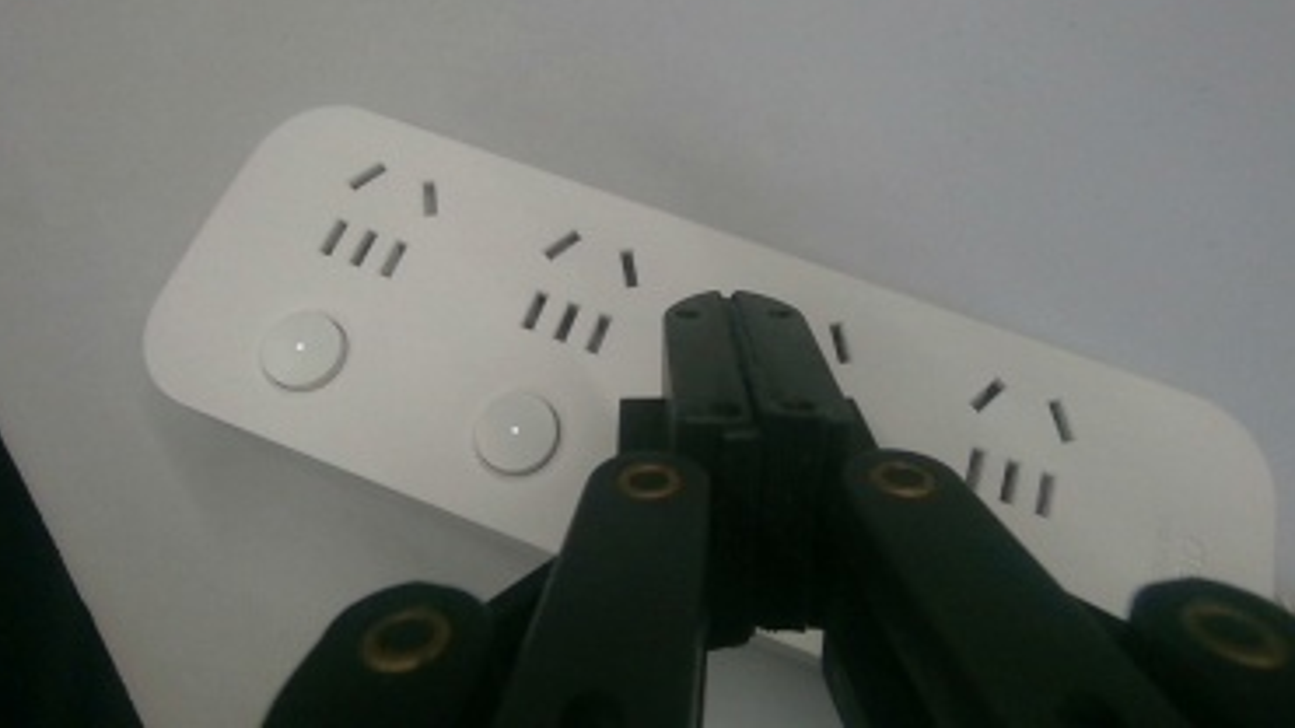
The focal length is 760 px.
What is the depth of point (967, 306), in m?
0.180
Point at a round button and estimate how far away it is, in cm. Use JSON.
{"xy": [302, 344], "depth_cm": 13.7}
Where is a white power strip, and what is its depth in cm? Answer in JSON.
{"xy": [418, 295], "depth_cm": 14.3}
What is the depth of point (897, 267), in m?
0.183
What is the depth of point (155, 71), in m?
0.195
